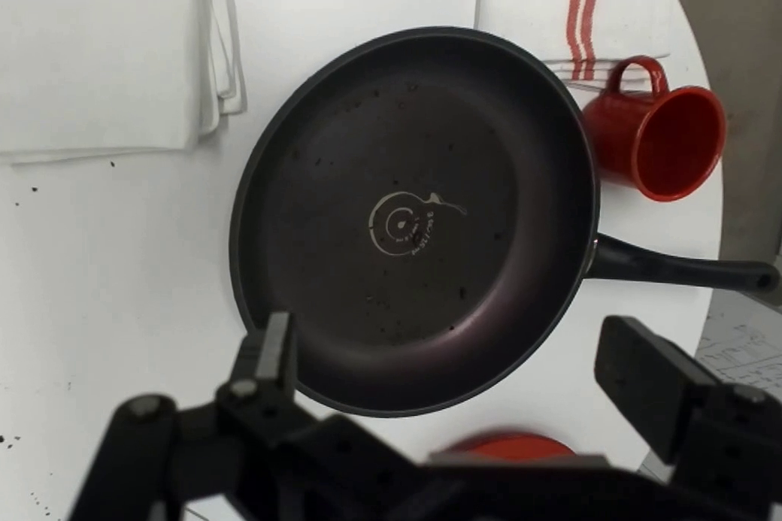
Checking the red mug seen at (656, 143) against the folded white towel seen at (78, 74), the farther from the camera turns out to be the red mug.
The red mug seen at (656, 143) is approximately 11 centimetres in width.
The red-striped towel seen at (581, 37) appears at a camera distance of 47 centimetres.
